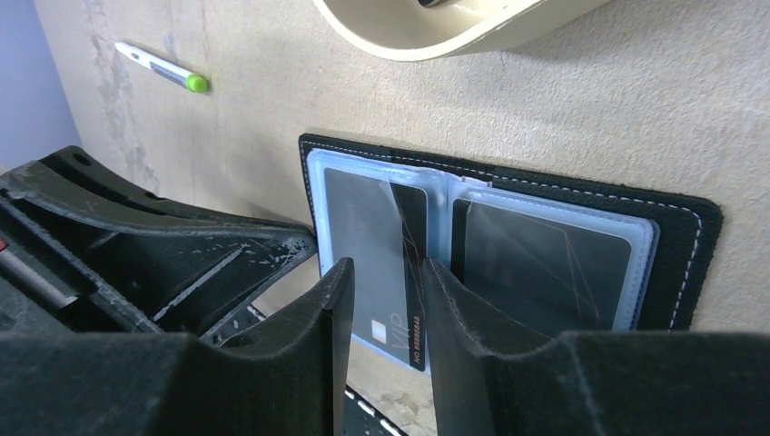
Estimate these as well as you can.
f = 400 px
Query: To reach the pen at x=163, y=68 in this image, which way should the card holder at x=681, y=238 go vertically?
1) down
2) up
Result: 2
Query: To put the pen at x=163, y=68 where the card holder at x=681, y=238 is, should it go right or left in the photo?
1) left
2) right
Result: 2
Query: Destination is the card holder at x=681, y=238. Moving the pen at x=163, y=68 there: closer to the camera or farther from the camera?
1) farther
2) closer
Result: 2
